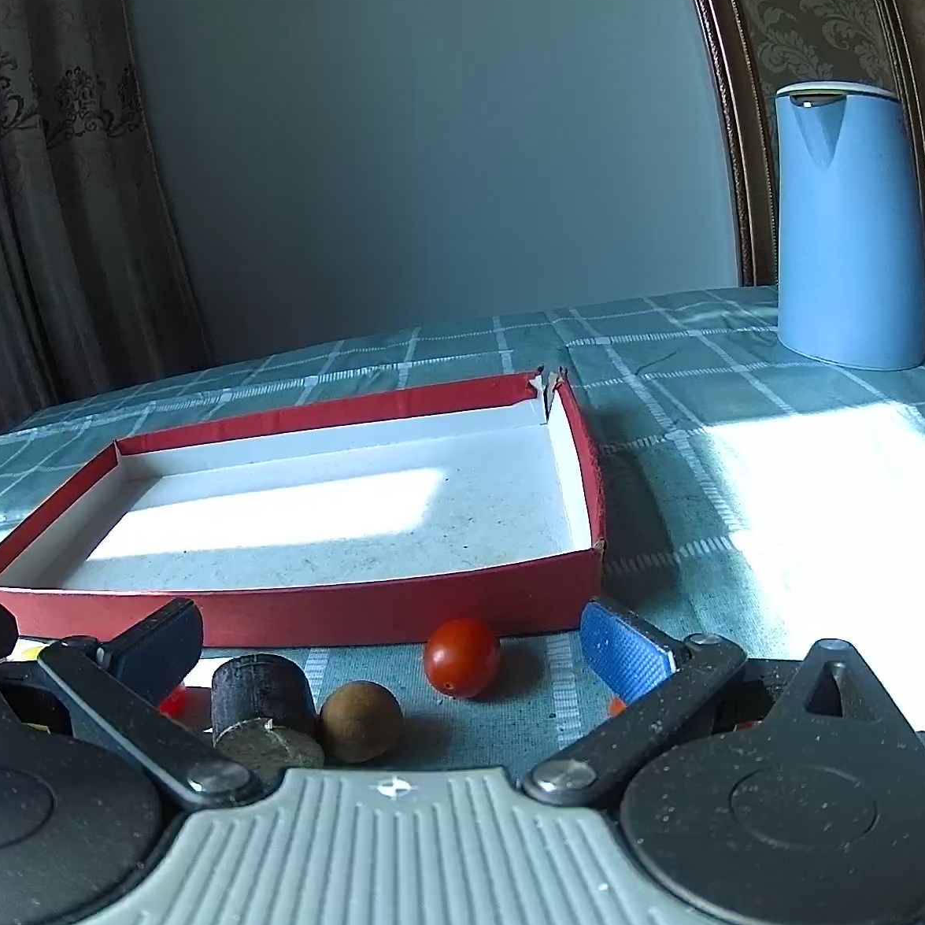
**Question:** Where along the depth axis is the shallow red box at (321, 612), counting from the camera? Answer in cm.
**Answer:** 21 centimeters from the camera.

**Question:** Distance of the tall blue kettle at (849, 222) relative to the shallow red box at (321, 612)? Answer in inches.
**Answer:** The distance is about 18 inches.

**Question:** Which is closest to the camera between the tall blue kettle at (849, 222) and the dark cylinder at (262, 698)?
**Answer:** The dark cylinder is nearer the lens.

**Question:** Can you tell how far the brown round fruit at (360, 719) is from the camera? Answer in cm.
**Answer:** The brown round fruit at (360, 719) sits about 16 centimeters away.

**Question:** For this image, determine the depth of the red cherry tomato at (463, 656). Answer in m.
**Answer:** I'd estimate 0.18 meters.

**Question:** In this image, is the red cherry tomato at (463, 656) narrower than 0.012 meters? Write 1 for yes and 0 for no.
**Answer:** 0

